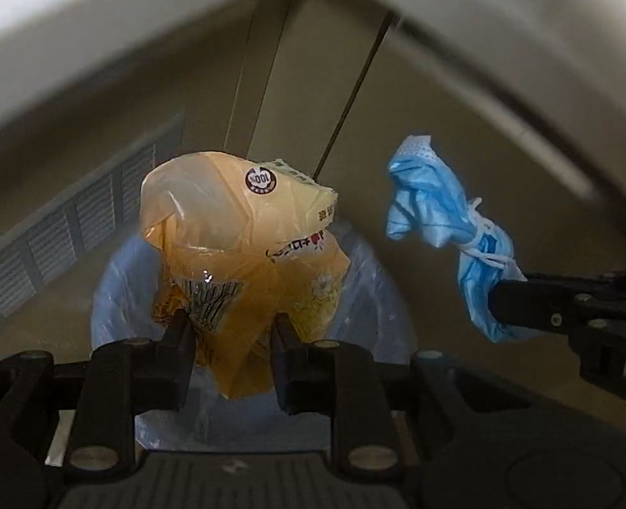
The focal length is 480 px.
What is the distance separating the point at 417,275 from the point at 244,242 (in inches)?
11.29

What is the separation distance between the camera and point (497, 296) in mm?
202

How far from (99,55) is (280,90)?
228 mm

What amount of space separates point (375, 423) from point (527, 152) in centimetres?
25.6

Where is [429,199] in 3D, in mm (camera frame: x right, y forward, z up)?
(49, 193, 22)

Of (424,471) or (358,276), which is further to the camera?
(358,276)

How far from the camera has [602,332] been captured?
0.418ft

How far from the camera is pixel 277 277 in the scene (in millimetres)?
152

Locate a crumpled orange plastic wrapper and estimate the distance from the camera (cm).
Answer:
(246, 263), 14.8 cm

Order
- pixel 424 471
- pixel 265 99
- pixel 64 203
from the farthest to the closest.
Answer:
pixel 265 99 → pixel 64 203 → pixel 424 471

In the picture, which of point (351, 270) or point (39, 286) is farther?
point (351, 270)

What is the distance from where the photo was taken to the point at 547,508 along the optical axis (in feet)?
0.17

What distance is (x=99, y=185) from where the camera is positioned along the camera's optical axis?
26.1cm

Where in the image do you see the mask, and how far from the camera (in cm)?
[444,218], 19.2 cm

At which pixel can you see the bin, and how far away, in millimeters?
(118, 294), 325 millimeters

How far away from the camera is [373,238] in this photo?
418 mm

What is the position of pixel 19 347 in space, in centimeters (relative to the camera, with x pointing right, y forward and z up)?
(-21.5, 30.2, -7.5)

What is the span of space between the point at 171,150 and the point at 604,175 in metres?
0.28

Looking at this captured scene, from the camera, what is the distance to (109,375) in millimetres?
84

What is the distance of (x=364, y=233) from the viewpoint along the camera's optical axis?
42.0 cm
